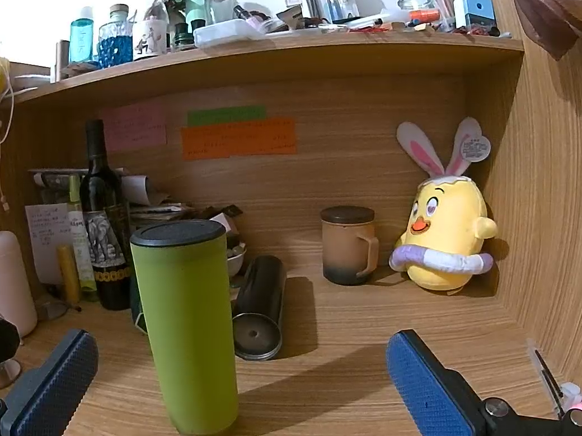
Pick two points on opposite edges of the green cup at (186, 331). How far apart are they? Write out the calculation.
Actual size ≈ 6.0 cm
Edge pixels: (148, 335), (232, 328)
Size in pixels = √((232 - 148)² + (335 - 328)²) = 84 px
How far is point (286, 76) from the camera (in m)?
0.52
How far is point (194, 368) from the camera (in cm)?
23.1
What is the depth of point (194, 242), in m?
0.21
